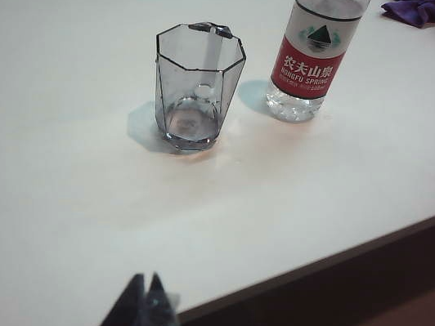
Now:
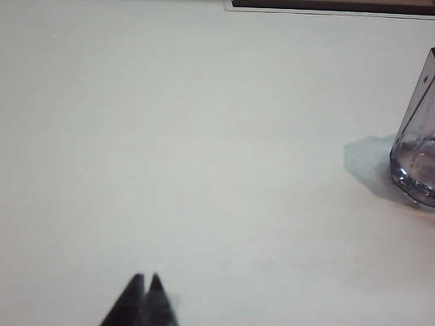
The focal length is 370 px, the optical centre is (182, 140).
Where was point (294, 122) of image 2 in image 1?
[87, 102]
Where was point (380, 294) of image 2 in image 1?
[148, 226]
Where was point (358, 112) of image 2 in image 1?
[141, 81]
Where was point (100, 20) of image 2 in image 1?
out of view
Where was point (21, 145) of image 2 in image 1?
out of view
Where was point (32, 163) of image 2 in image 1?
out of view
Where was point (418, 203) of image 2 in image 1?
[179, 150]
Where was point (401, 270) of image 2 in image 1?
[164, 204]
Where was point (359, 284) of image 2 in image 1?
[133, 224]
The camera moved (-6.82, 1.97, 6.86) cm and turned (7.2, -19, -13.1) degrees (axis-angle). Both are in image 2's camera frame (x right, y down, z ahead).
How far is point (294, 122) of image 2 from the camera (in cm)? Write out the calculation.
Match in image 1: (87, 102)
Lens distortion: small
With the camera's turn undone = (87, 102) rotated by (-7.2, 19, 13.1) degrees = (217, 143)
Parallax in x = 217 - 294 = -77 px
Pixels from centre = 217 - 182 = 35 px
Depth = (focal length * move right - pixels from centre * move ahead) / parallax = (370 * (-6.82) - 35 * 6.86) / (-77) = (-2523.4 - 240.1) / (-77) = -2763.5 / (-77) = 35.9 cm
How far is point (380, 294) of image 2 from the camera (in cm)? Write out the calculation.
Match in image 1: (148, 226)
Lens distortion: small
With the camera's turn undone = (148, 226) rotated by (-7.2, 19, 13.1) degrees = (247, 282)
Parallax in x = 247 - 380 = -133 px
Pixels from centre = 247 - 182 = 65 px
Depth = (focal length * move right - pixels from centre * move ahead) / parallax = (370 * (-6.82) - 65 * 6.86) / (-133) = (-2523.4 - 445.9) / (-133) = -2969.3 / (-133) = 22.3 cm
